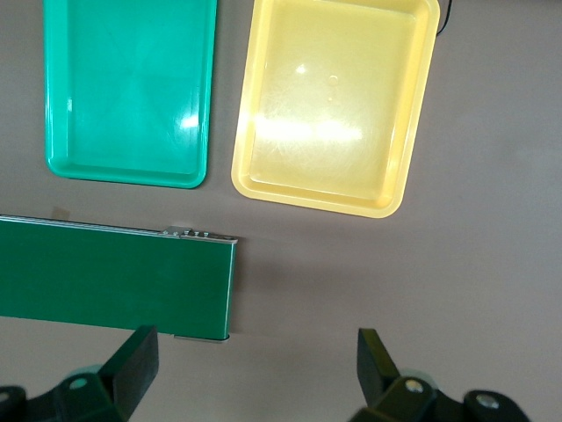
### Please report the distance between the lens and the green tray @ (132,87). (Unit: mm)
about 530 millimetres

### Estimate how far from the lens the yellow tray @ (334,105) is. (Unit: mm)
about 527 millimetres

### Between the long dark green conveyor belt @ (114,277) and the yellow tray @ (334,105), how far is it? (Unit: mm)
about 420 millimetres

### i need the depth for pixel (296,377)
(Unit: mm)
about 594 millimetres

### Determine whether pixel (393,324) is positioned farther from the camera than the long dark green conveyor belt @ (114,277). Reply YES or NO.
YES

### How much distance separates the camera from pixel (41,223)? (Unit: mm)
about 490 millimetres

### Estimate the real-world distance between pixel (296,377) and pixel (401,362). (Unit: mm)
about 185 millimetres

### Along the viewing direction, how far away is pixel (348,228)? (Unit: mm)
about 554 millimetres

